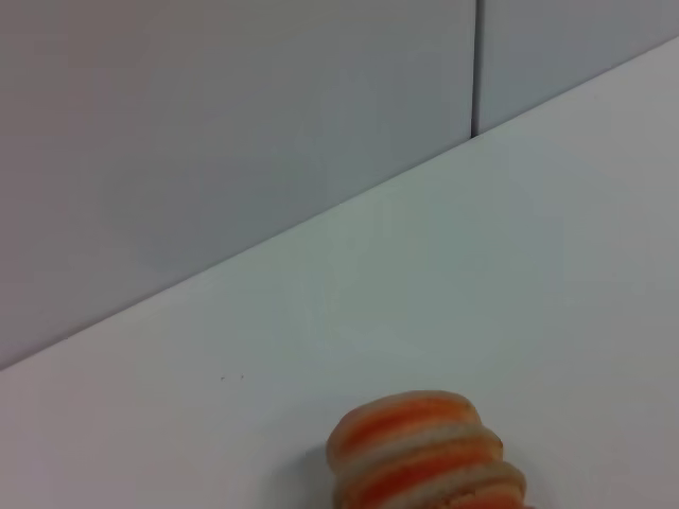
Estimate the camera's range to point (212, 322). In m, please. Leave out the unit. 0.328
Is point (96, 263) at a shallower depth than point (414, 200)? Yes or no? yes
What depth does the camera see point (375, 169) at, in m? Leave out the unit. 0.355
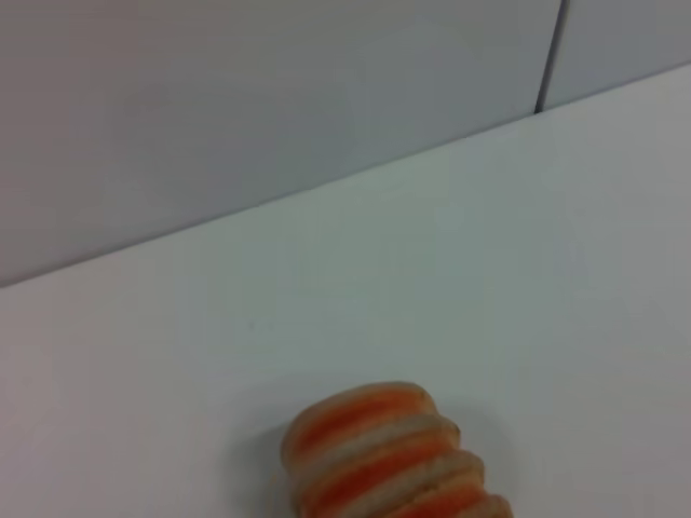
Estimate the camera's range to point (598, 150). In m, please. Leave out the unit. 0.350
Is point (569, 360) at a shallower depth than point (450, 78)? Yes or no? yes
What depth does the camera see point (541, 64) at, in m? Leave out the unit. 0.341
